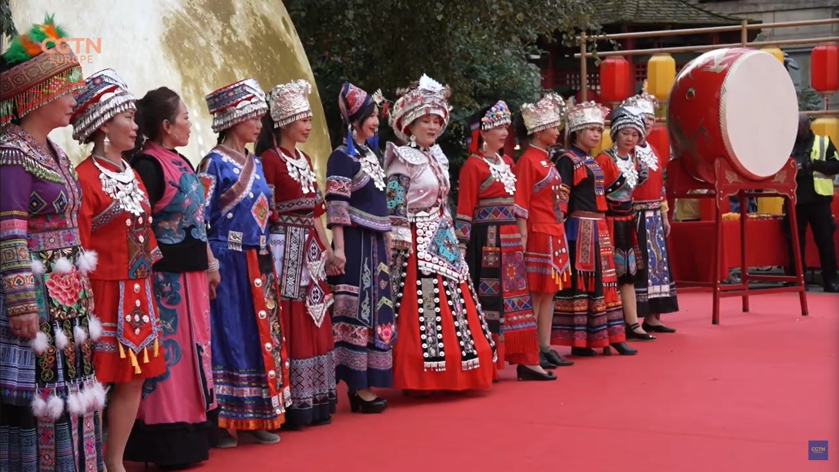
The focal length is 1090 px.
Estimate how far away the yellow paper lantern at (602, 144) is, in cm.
1112.5
